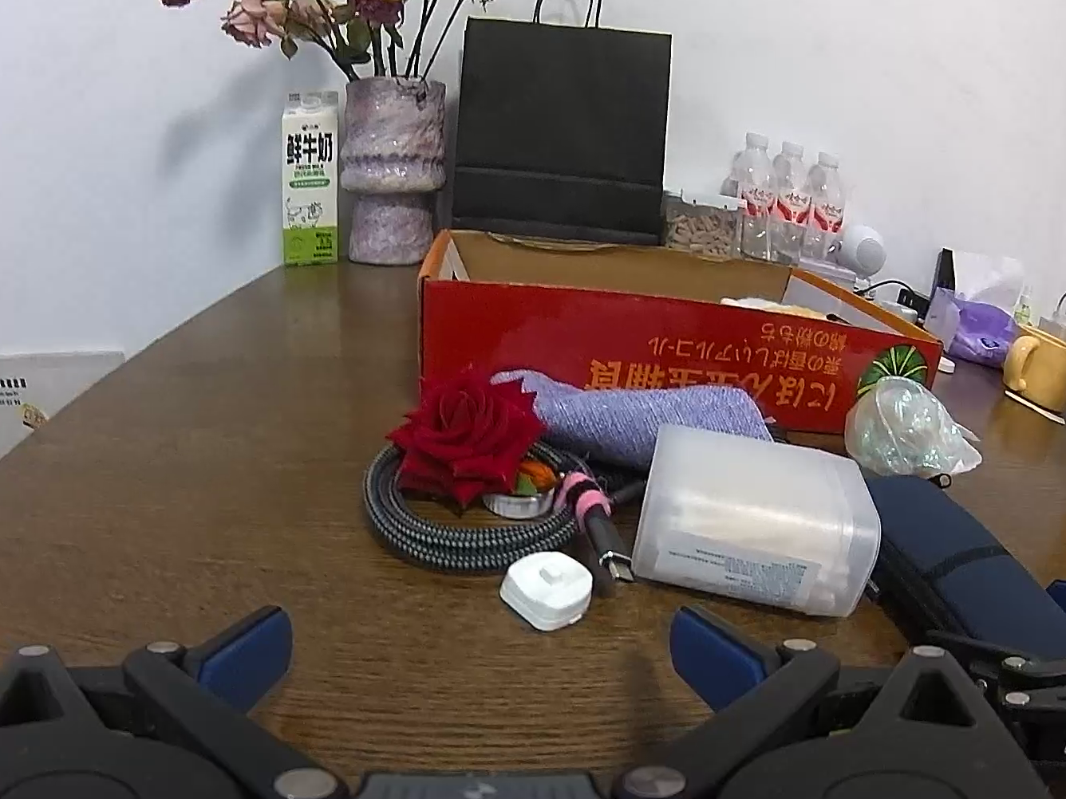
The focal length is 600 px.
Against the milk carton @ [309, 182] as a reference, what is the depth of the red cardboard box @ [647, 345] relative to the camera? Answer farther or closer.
closer

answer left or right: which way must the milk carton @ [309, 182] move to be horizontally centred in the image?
right

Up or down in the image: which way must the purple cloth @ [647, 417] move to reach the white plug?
down

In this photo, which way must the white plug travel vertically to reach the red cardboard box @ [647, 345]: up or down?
up

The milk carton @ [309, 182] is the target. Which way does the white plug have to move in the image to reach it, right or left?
left

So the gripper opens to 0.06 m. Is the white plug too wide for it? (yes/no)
No.

